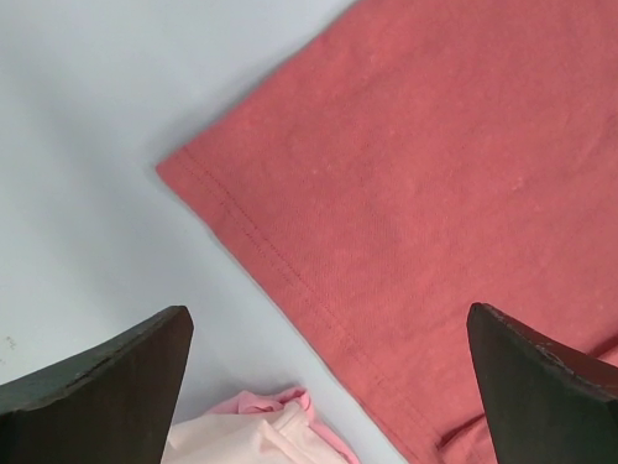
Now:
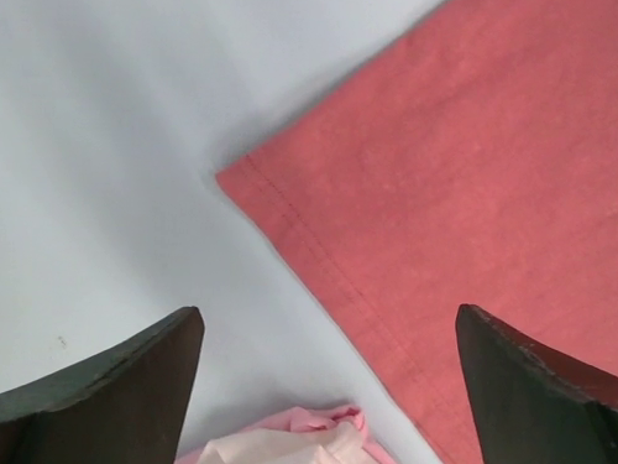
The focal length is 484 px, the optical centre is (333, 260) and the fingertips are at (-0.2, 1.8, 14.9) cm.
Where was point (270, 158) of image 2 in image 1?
[206, 148]
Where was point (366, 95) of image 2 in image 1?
[289, 88]
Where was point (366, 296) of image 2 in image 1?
[303, 277]
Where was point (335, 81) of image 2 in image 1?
[261, 76]
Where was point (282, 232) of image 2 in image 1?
[221, 219]
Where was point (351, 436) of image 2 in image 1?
[297, 414]
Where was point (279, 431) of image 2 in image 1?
[228, 414]
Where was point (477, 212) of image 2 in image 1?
[398, 192]
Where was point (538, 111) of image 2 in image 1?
[442, 98]
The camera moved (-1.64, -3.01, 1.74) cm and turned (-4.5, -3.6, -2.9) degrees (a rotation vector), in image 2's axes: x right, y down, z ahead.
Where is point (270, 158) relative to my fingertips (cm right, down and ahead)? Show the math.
Same point in image 1: (206, 148)
Lens distortion: small
With the camera's turn undone = (206, 148) rotated by (4.5, 3.6, 2.9) degrees = (242, 103)
Shift in y = 103 - 158 = -55 px
Pixels from centre = 103 - 260 = -157 px
Depth = (focal length * move down - pixels from centre * move ahead) / shift = (484 * (-3.01) - (-157) * 1.74) / (-55) = (-1456.84 - (-273.18)) / (-55) = -1183.66 / (-55) = 21.5 cm
Right of the camera = (x - centre x) * depth / focal length = (270 - 333) * 21.5 / 484 = -2.8 cm
Down from the camera = (y - centre y) * depth / focal length = (158 - 260) * 21.5 / 484 = -4.5 cm
From the fingertips = (right, down, depth) - fingertips = (-2.8, -4.5, 21.5) - (-0.2, 1.8, 14.9) = (-2.6, -6.3, 6.6) cm
Between the fingers? no
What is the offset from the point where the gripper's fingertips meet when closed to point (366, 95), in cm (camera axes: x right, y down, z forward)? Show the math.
Same point in image 1: (289, 88)
Lens distortion: small
With the camera's turn undone = (289, 88) rotated by (4.5, 3.6, 2.9) degrees = (329, 43)
Shift in y = 43 - 95 = -52 px
Pixels from centre = 43 - 260 = -217 px
Depth = (focal length * move down - pixels from centre * move ahead) / shift = (484 * (-3.01) - (-217) * 1.74) / (-52) = (-1456.84 - (-377.58)) / (-52) = -1079.26 / (-52) = 20.8 cm
Right of the camera = (x - centre x) * depth / focal length = (366 - 333) * 20.8 / 484 = 1.4 cm
Down from the camera = (y - centre y) * depth / focal length = (95 - 260) * 20.8 / 484 = -7.1 cm
From the fingertips = (right, down, depth) - fingertips = (1.4, -7.1, 20.8) - (-0.2, 1.8, 14.9) = (1.6, -8.9, 5.9) cm
Between the fingers? no
